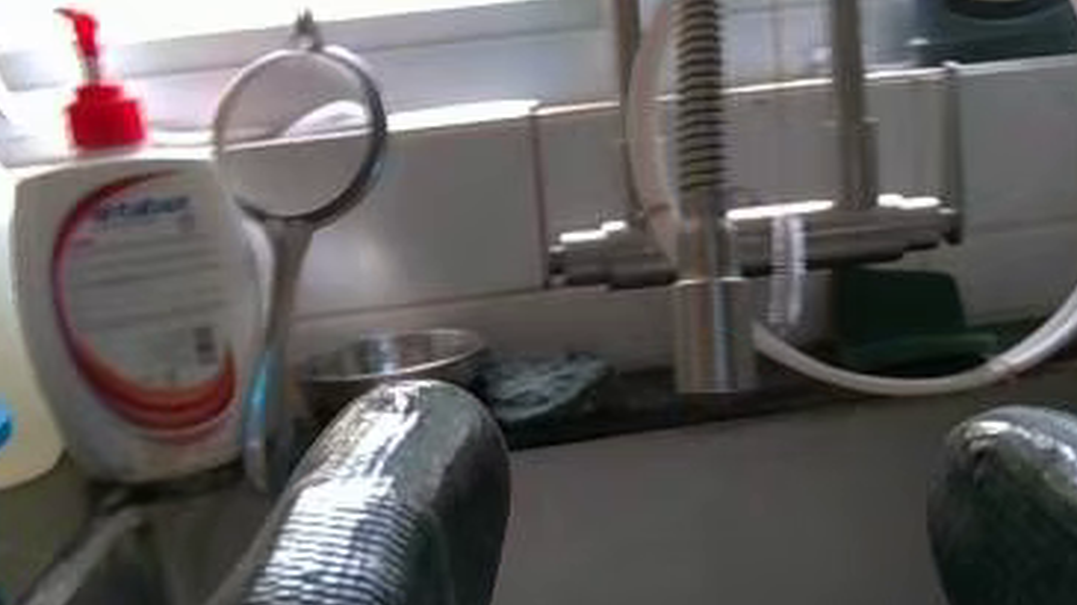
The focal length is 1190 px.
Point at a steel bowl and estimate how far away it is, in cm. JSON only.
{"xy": [449, 358], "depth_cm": 53.3}
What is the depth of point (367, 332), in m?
0.559
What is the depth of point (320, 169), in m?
0.535
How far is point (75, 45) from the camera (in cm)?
48.9
